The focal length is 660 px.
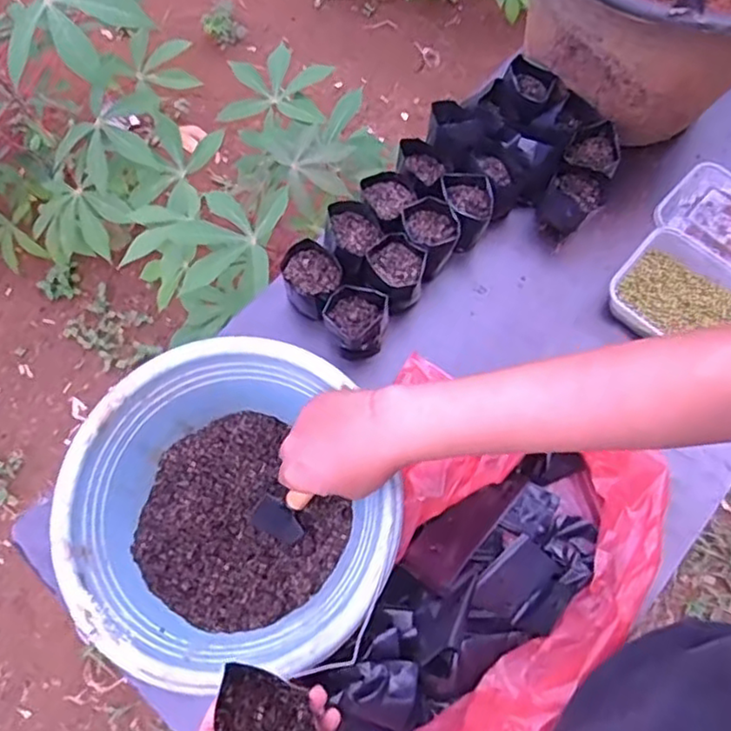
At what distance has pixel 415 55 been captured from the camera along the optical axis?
170.5 centimetres

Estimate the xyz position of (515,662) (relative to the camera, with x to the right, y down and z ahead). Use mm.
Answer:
(122, 241, 555)

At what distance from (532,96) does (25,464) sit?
3.931 feet

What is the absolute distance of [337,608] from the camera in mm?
493

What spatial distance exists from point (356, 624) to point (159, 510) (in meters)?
0.212

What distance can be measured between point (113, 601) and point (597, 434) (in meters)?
0.365

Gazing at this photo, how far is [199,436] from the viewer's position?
0.619 meters

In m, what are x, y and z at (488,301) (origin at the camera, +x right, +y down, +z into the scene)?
(0.136, -0.072, 0.728)

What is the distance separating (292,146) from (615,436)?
2.737 ft

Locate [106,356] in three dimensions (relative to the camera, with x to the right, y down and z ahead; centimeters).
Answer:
(-55.7, -2.0, 141.5)

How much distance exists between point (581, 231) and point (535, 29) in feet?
0.775

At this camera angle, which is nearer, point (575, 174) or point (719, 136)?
point (575, 174)

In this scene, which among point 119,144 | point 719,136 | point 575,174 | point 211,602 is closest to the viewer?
point 211,602

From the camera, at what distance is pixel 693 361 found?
0.390 metres

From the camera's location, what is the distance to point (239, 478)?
1.986 ft

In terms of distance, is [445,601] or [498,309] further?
[498,309]

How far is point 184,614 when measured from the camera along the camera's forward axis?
0.551 m

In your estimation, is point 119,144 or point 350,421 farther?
point 119,144

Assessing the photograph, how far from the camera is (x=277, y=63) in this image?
3.707 ft

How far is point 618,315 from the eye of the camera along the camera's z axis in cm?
71.2

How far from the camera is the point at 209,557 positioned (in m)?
0.582

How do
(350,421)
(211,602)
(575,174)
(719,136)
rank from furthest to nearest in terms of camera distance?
1. (719,136)
2. (575,174)
3. (211,602)
4. (350,421)

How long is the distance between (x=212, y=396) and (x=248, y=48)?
146.5 cm
